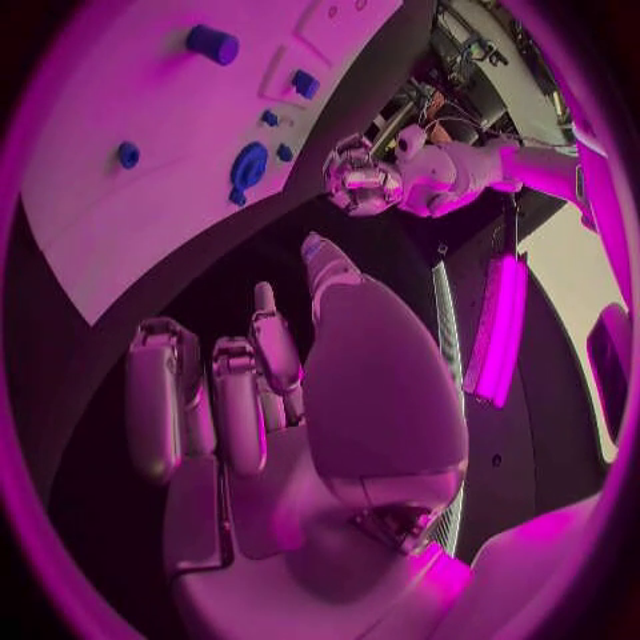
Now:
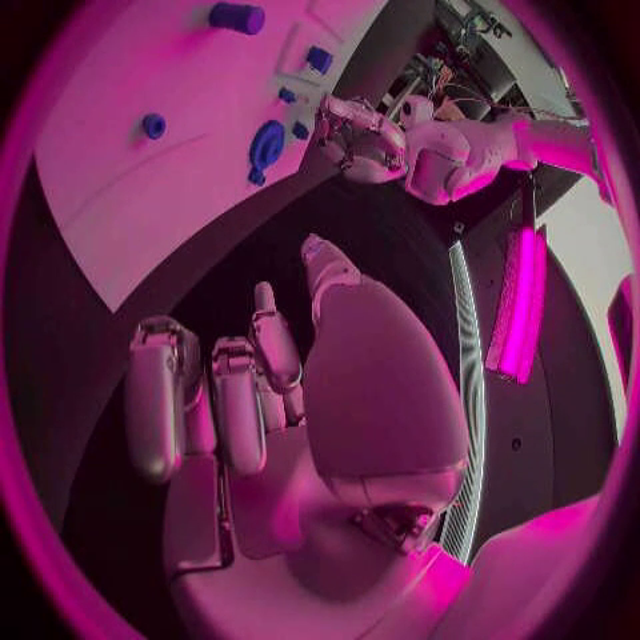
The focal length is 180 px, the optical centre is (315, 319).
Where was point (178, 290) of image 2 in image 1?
[156, 303]
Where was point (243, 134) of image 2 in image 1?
[224, 156]
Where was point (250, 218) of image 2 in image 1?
[231, 235]
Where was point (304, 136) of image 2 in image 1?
[289, 158]
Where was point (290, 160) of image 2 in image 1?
[272, 181]
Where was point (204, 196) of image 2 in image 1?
[184, 216]
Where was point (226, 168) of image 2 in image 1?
[206, 189]
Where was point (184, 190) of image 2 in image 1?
[164, 210]
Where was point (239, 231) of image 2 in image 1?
[219, 248]
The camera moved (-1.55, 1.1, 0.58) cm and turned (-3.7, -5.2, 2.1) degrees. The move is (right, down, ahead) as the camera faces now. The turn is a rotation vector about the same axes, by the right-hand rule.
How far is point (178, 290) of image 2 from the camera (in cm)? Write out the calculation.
Same point in image 1: (156, 303)
Lens distortion: too large to triangulate
Depth by eye ≈ 23.5 cm
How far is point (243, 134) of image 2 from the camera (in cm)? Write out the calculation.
Same point in image 1: (224, 156)
Lens distortion: too large to triangulate
Depth by eye ≈ 15.5 cm
